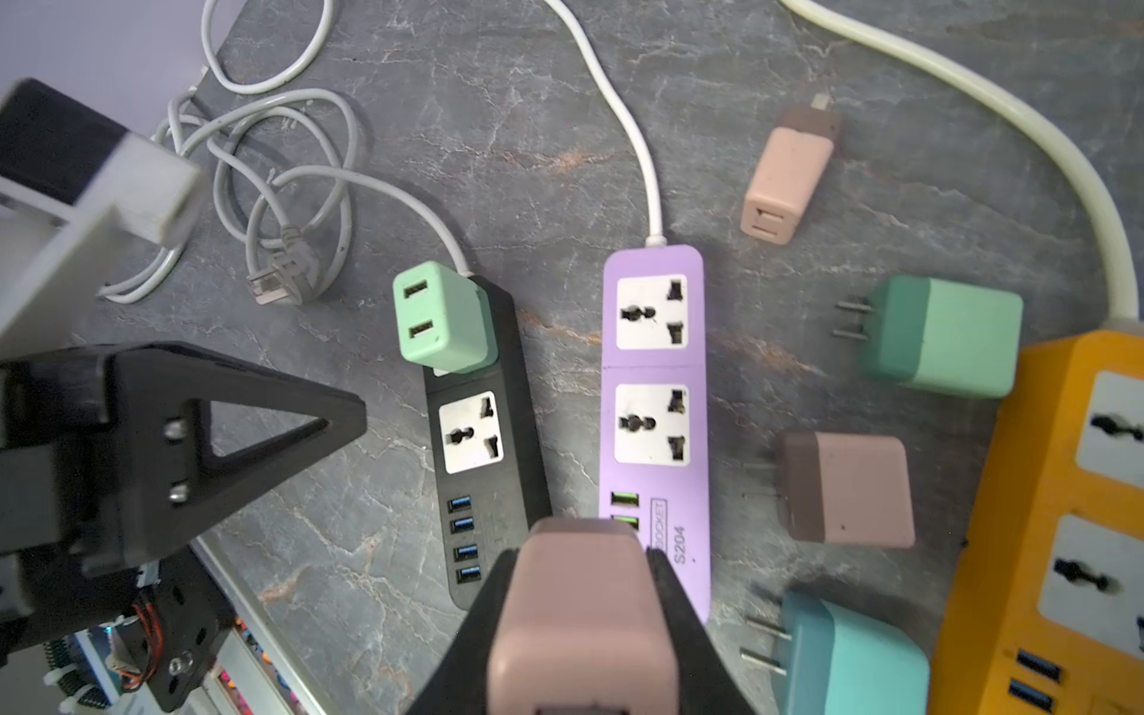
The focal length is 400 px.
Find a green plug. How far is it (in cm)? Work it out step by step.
Pixel: (939, 333)
Endpoints: (918, 388), (936, 279)
Apparent size = sqrt((936 - 918)^2 + (388 - 279)^2) = 110 px
True size: about 4.3 cm
Distance = focal length * true size / apparent size = 400 * 4.3 / 110 = 15.6 cm
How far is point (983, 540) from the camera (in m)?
0.159
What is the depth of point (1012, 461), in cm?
15.6
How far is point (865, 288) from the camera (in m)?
0.197
